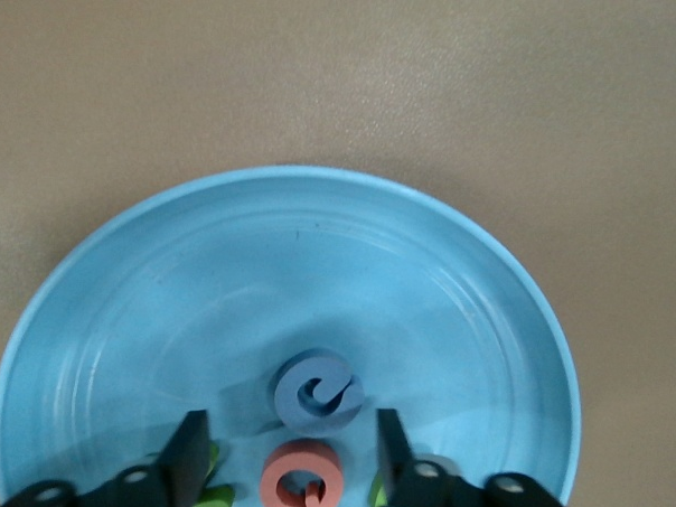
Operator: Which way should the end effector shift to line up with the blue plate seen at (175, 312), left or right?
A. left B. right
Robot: A.
